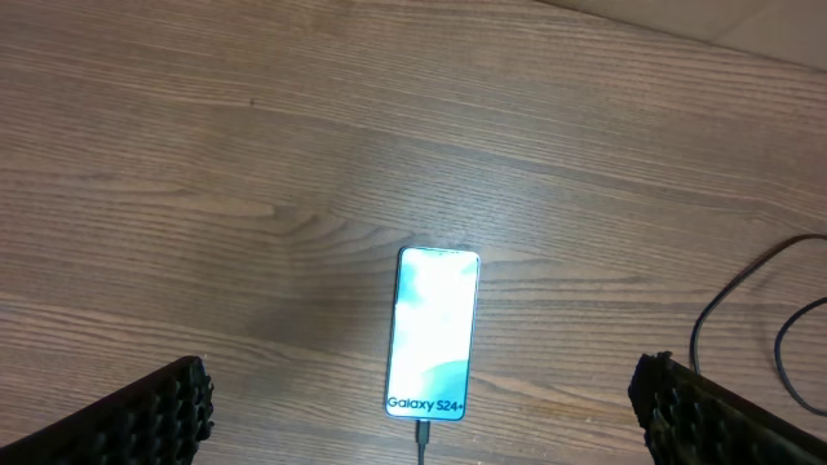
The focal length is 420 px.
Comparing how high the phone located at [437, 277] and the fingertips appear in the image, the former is higher.
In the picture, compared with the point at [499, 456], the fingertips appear higher.
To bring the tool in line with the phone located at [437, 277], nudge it right.
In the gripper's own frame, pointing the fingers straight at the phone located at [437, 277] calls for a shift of 20 mm to the right and 137 mm down.
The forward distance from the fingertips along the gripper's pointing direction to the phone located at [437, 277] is 264 mm.
